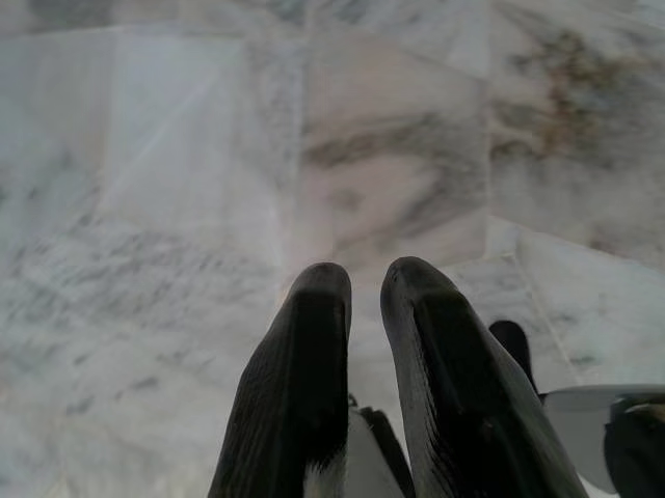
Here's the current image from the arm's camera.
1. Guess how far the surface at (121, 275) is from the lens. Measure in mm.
682 mm
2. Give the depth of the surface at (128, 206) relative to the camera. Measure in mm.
698 mm
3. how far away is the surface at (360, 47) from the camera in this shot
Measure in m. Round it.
0.76 m
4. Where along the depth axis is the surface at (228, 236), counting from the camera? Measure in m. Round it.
0.69 m
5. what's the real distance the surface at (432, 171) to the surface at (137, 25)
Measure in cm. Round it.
66 cm
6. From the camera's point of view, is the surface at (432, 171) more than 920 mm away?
nope
